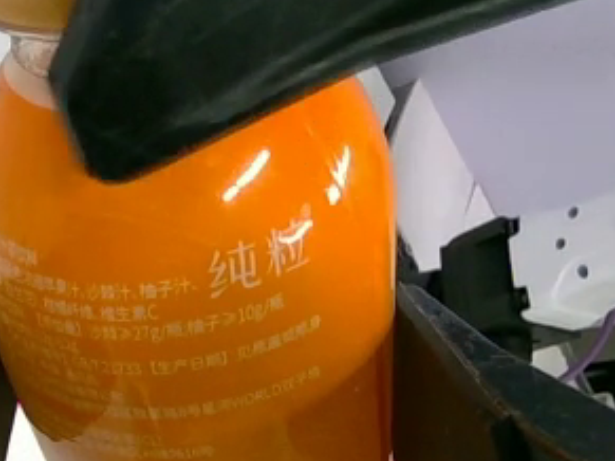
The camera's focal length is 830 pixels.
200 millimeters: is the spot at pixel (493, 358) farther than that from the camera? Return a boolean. false
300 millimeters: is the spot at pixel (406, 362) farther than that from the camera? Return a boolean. false
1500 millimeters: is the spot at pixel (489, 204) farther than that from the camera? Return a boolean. false
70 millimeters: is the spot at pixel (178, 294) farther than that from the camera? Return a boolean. true
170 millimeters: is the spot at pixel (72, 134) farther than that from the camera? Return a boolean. false
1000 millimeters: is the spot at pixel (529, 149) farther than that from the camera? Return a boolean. false
